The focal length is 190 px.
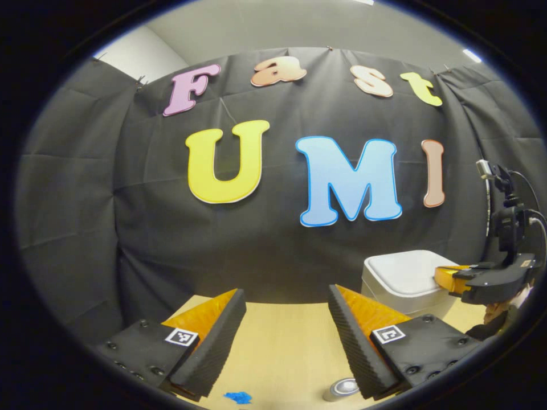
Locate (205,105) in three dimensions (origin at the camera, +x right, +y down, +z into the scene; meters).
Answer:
(-0.318, -0.519, 0.684)

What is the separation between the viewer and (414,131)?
1.859 feet

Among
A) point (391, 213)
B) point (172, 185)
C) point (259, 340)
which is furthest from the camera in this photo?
point (172, 185)

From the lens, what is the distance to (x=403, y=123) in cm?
57.6

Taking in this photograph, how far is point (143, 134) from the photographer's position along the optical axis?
719 mm

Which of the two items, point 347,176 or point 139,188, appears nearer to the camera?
point 347,176

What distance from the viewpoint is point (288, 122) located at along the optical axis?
0.635 metres

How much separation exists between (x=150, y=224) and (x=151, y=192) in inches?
6.33

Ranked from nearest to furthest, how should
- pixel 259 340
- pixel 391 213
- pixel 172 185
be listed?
pixel 259 340 → pixel 391 213 → pixel 172 185

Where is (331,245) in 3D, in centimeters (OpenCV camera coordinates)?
(20.2, 15.8, 59.6)

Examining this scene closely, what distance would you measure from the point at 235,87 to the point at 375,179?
30.07 inches

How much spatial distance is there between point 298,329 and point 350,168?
66.5cm

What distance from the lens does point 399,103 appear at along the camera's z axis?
1.896ft

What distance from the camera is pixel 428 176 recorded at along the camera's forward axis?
556 mm

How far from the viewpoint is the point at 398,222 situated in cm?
56.7

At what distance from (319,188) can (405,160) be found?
1.306 ft

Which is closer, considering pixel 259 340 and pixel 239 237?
pixel 259 340

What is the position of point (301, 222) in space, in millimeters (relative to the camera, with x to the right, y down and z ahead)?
(95, 69, 607)

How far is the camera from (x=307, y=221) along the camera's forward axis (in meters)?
0.602

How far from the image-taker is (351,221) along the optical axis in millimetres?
589

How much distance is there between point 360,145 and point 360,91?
1.089ft

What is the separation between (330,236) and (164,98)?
1163 millimetres
